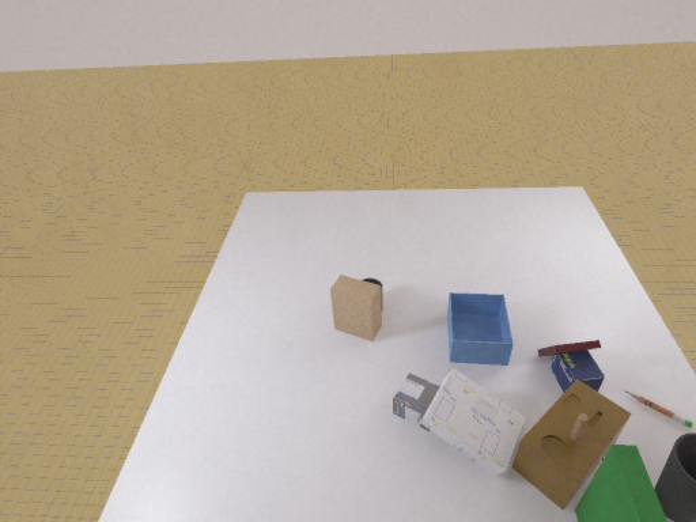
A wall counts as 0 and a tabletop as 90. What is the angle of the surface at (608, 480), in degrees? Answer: 0
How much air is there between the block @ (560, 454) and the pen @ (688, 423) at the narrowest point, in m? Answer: 0.09
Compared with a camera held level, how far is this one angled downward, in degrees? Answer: 39
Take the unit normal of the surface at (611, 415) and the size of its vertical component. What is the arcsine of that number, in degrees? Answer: 90
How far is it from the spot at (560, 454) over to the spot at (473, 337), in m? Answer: 0.28
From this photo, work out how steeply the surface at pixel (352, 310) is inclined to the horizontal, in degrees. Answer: 90
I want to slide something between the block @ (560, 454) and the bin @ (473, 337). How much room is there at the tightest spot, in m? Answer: 0.11
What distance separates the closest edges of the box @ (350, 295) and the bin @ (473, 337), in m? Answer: 0.13
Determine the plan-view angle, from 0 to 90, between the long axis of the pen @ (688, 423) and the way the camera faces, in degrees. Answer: 45
